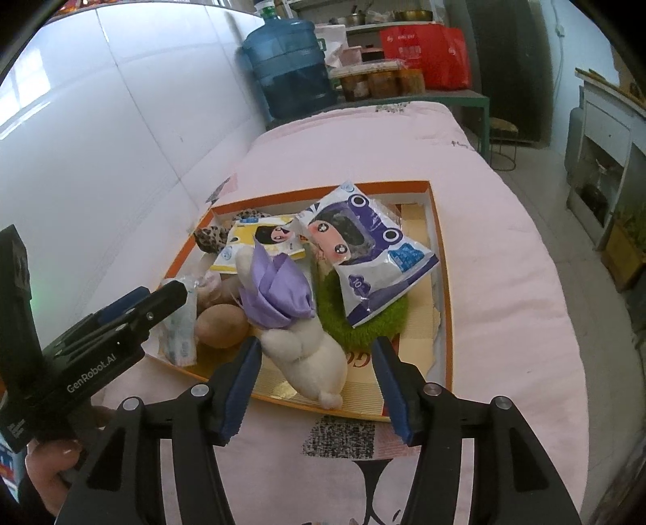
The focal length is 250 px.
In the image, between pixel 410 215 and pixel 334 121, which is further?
pixel 334 121

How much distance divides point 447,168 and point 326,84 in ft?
2.214

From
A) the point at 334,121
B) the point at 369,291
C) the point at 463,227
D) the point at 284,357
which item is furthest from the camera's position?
the point at 334,121

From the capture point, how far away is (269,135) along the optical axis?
0.619 meters

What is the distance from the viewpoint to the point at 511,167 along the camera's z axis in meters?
1.098

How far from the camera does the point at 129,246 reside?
31.2cm

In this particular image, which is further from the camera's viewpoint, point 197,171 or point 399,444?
point 197,171

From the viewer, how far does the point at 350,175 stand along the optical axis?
0.350m

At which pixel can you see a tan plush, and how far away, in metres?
[222,323], 0.191 metres

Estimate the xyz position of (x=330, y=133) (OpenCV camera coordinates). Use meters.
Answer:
(0.025, -0.318, 0.493)

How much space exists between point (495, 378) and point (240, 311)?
0.699 feet

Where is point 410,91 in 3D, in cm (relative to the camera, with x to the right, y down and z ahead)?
(30.9, -62.6, 62.9)

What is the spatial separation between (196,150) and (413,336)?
21.89 inches

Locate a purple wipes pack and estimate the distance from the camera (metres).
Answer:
(363,250), 0.175 metres

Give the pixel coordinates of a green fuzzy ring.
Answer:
(387,318)

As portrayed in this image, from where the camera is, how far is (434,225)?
21.0 centimetres

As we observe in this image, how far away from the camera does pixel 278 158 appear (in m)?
0.482

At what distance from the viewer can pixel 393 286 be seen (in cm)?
16.4

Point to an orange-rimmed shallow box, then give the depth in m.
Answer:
(442, 258), 0.177 m

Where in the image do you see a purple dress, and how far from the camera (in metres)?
(291,318), 0.129 metres

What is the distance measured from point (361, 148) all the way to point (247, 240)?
307 millimetres

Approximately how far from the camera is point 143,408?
60 millimetres
